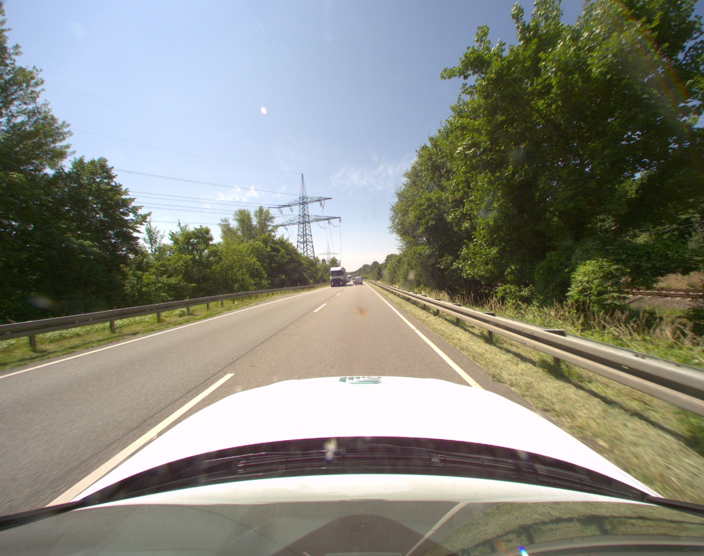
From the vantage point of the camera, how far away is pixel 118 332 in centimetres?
794

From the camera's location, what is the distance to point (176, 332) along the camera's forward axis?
788 cm

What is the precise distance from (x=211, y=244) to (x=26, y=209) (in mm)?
16071

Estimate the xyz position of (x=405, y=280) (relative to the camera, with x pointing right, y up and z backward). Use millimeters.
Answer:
(5760, -467, -31000)

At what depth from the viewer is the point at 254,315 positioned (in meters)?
11.4

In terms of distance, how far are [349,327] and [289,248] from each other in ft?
166

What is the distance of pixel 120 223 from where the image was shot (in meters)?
16.3

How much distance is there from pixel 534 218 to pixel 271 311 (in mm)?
11605

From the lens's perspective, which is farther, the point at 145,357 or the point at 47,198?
the point at 47,198

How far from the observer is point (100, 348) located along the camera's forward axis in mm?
6207

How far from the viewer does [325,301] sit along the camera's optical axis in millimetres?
17625

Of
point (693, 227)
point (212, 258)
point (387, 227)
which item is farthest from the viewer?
point (693, 227)

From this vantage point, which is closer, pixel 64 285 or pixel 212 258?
pixel 64 285

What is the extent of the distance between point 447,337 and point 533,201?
647cm

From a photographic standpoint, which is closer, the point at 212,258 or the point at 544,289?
the point at 544,289

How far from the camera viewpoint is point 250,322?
931cm

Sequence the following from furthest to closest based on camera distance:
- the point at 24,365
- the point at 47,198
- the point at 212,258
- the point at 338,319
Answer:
the point at 212,258 → the point at 47,198 → the point at 338,319 → the point at 24,365

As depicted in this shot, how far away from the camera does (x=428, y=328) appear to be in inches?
304

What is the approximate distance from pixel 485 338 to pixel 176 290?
23337 millimetres

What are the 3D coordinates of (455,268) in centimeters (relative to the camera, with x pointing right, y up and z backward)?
(580, 46, -1546)

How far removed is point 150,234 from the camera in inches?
897

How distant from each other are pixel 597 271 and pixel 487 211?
14.4 ft

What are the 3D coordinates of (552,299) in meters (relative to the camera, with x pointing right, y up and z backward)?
(7.07, -0.84, -9.53)
